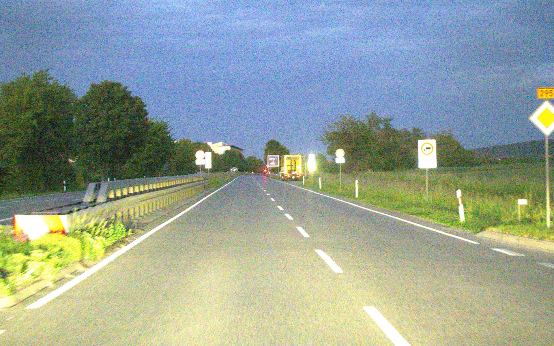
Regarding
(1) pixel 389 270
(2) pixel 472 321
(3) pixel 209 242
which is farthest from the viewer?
(3) pixel 209 242

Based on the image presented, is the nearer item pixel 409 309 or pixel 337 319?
pixel 337 319

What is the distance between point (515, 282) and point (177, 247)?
22.9 feet

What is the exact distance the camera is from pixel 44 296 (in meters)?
11.2

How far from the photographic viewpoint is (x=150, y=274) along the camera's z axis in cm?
1355

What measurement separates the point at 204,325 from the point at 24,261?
4.29 m

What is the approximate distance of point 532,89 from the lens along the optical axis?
22.2m

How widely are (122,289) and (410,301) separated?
3.43 metres

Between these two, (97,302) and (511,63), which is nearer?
(97,302)

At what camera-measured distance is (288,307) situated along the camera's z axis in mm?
10650

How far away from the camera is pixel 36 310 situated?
10.1 meters

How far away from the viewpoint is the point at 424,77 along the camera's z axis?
146 feet

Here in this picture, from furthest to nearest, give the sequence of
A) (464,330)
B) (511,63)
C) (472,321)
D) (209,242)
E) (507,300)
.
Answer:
(511,63)
(209,242)
(507,300)
(472,321)
(464,330)

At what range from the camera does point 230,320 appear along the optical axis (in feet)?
31.7

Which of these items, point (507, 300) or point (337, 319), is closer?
point (337, 319)

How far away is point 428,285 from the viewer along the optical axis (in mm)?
12910

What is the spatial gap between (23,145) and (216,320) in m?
72.8

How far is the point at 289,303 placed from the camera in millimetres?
11020

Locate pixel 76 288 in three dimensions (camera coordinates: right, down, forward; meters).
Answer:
(-2.40, 1.43, 11.94)

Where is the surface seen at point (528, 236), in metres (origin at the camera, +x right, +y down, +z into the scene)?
(5.28, 1.39, 20.58)

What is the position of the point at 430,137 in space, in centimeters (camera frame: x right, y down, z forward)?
(694, -141, 4432)

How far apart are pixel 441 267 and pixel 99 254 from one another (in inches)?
209

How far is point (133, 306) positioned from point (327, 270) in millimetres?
4531
